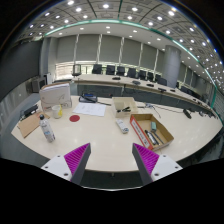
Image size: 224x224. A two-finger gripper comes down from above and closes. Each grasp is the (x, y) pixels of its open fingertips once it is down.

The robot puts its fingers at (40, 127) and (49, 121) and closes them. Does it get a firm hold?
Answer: No

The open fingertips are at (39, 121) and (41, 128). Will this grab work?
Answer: No

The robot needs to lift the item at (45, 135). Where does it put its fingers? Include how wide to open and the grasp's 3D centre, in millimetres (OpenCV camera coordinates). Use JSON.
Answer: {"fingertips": [[38, 123], [47, 118]], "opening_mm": 65, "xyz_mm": [-382, 52, 361]}

